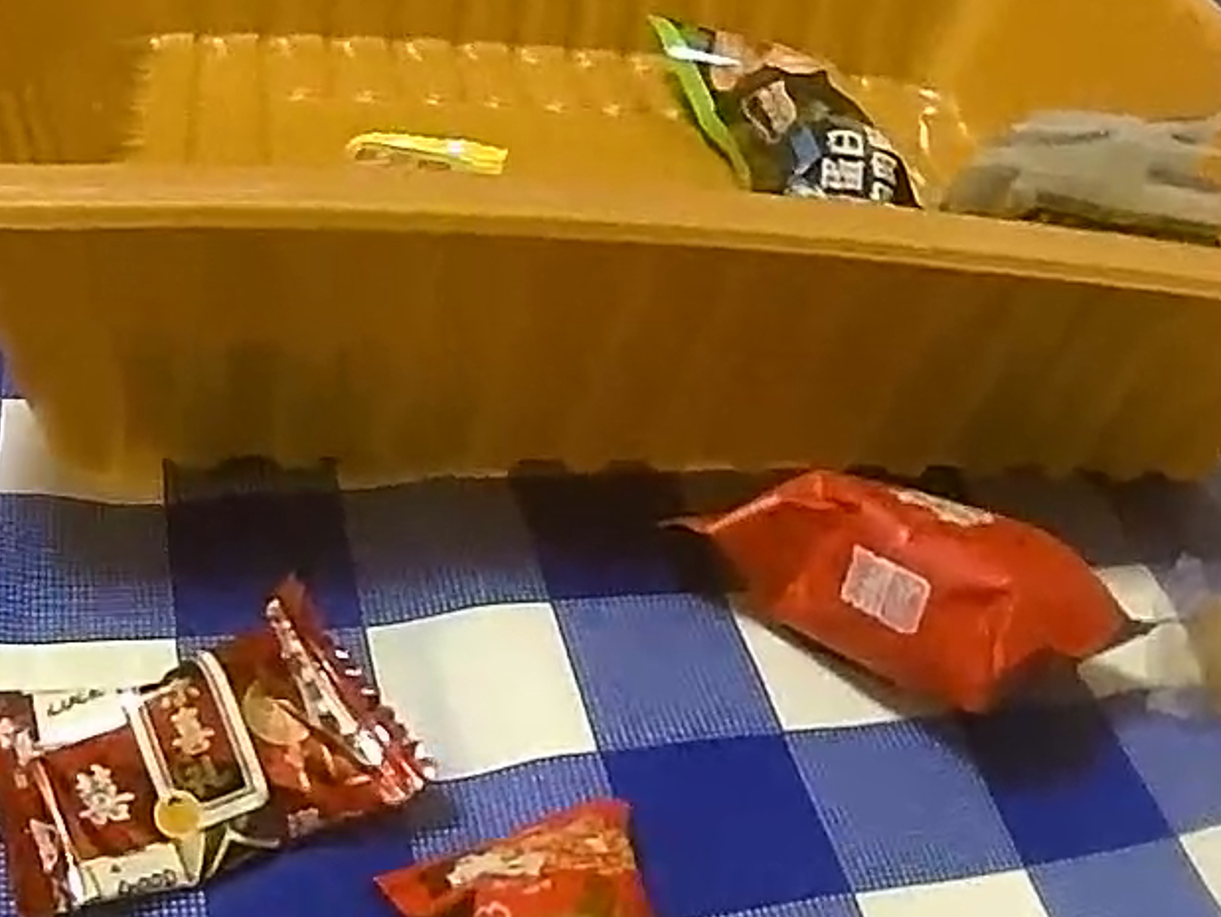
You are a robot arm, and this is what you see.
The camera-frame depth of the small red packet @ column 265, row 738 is 17.5 cm.
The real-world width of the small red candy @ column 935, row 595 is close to 2.6 cm.
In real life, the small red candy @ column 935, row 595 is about 5.6 cm long.
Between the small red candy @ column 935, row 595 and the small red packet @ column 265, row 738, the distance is 9.1 cm.
